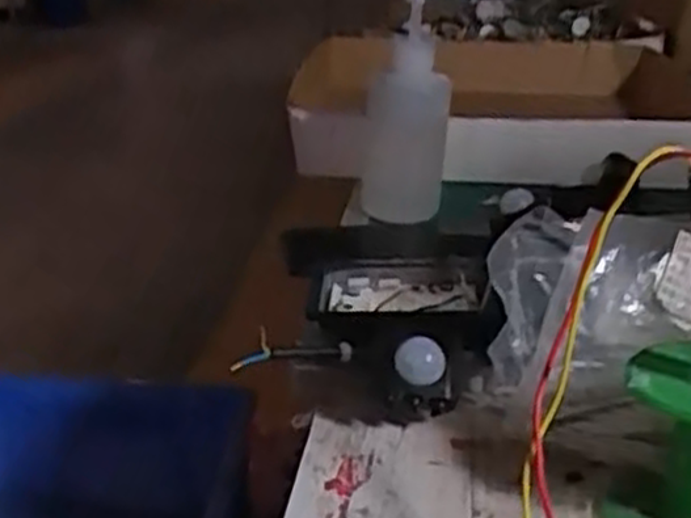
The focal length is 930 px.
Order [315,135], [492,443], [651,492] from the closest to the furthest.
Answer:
[651,492]
[492,443]
[315,135]

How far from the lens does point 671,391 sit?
1.207 feet

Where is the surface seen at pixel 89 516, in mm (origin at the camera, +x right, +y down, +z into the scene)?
(-215, 216, 757)

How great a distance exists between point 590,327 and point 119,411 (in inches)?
17.41

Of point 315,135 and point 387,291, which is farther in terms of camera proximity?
point 315,135

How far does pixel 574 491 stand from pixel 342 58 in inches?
28.07

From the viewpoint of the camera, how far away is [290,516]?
15.73 inches

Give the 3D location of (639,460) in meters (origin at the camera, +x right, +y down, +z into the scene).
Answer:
(0.129, 0.090, 0.422)

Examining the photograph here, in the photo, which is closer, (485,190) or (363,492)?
(363,492)

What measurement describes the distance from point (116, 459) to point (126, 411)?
4.3 centimetres

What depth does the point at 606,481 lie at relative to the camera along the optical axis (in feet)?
1.391

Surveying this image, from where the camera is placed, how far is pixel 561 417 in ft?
1.470

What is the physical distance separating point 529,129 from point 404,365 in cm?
35.6

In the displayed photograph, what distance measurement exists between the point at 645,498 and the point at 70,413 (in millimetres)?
517

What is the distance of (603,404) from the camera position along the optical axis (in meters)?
0.447

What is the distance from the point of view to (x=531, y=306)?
1.549ft

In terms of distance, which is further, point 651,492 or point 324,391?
point 324,391

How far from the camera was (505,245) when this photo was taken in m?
0.490

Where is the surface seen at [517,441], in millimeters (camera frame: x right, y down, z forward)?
(83, 89, 458)

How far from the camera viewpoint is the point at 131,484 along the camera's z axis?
759mm

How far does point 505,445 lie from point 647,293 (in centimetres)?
9.7

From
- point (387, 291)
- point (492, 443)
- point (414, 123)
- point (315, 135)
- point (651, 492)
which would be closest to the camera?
point (651, 492)

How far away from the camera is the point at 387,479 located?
426 millimetres
